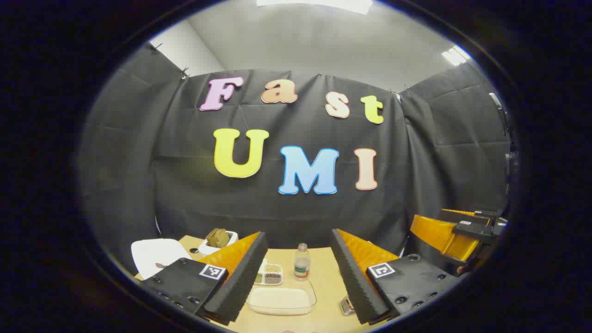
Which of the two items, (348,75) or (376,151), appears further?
(348,75)

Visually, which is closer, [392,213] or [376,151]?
[392,213]

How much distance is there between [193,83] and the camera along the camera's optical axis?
814mm

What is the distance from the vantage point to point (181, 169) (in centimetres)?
77.1

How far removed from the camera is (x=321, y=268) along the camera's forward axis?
571 millimetres

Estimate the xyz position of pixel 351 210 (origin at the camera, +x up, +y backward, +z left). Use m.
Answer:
(-0.307, -0.901, -0.358)

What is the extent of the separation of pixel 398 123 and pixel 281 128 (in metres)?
0.756

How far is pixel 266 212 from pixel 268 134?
0.545 metres

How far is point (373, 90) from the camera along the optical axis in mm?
968

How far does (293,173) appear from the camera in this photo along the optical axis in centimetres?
89.5

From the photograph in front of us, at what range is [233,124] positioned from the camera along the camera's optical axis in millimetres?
868

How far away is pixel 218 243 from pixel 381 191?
0.986 m

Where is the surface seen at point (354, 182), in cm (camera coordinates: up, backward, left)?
(-9.6, -91.5, -37.2)

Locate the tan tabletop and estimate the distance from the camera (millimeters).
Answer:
(323, 277), 487 millimeters

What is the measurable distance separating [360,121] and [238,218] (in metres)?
1.116

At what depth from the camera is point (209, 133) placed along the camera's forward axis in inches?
32.69

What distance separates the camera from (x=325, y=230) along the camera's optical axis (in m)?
0.889

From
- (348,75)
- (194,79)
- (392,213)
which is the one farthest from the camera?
(348,75)
